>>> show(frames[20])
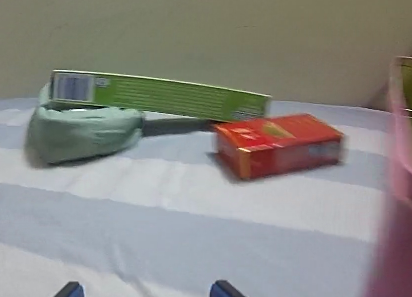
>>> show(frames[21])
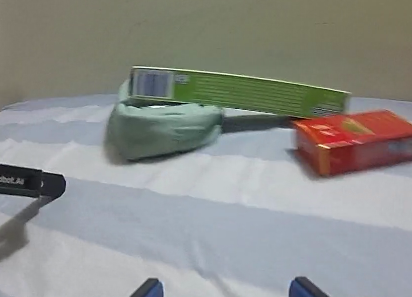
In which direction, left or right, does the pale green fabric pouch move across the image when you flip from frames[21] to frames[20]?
left
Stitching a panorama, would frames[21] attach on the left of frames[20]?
yes
